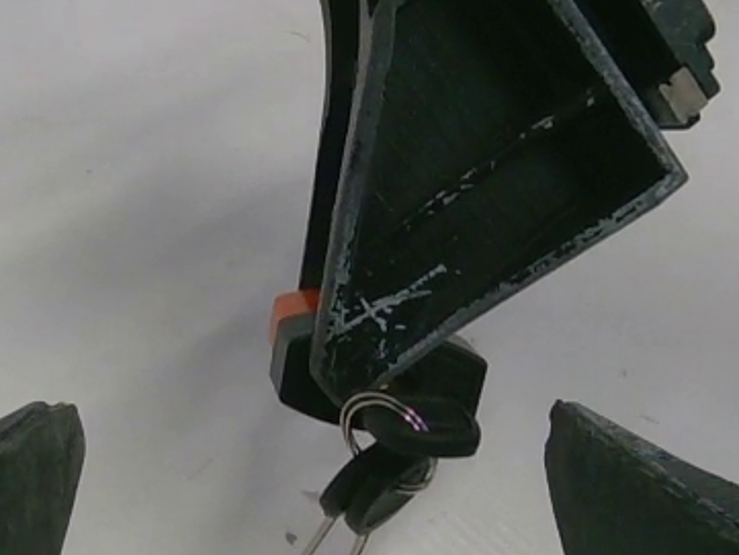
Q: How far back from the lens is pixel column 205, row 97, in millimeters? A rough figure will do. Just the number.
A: 377
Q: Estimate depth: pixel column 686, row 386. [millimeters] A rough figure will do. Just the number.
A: 313
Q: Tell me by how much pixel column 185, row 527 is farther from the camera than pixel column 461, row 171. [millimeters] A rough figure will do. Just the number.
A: 78
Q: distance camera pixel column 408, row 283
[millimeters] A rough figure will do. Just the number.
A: 161
